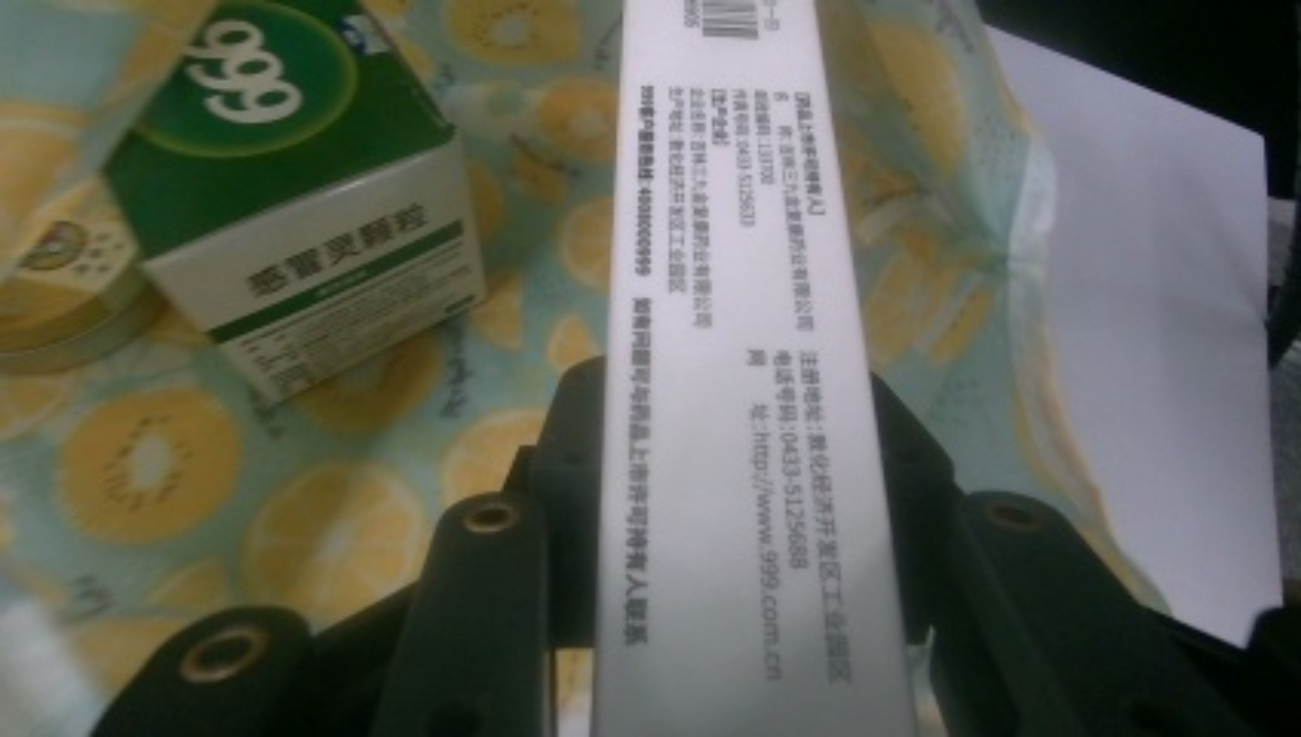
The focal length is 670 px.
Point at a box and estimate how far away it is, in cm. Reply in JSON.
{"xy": [286, 167], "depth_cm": 15.3}
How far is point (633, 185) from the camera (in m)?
0.09
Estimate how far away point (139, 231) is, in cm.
14.1
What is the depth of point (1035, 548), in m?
0.07
